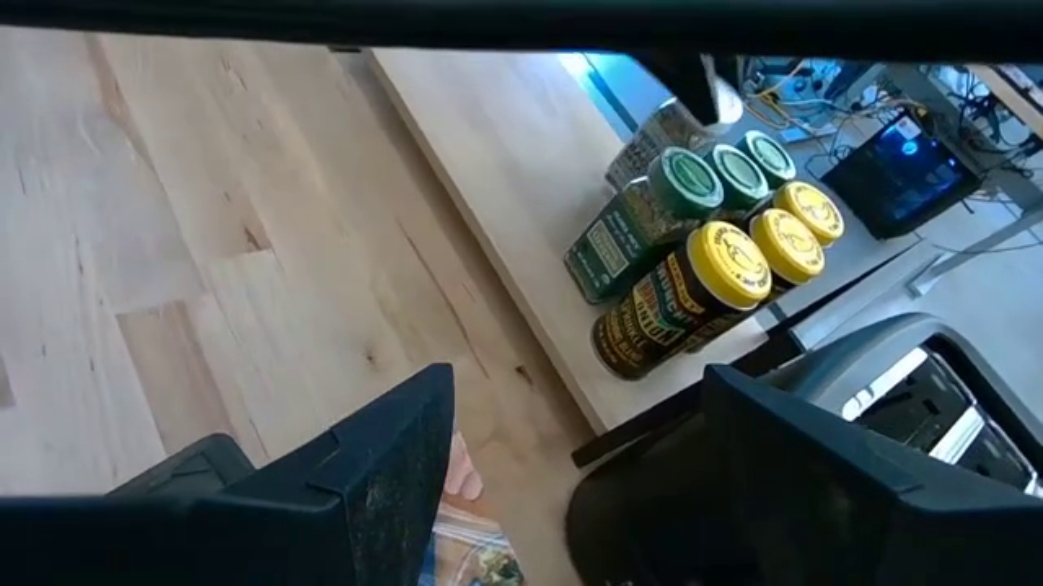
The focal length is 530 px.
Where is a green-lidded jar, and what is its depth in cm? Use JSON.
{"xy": [664, 204], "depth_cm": 29.8}
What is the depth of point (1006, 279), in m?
3.293
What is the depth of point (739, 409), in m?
0.089
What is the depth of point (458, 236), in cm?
40.4
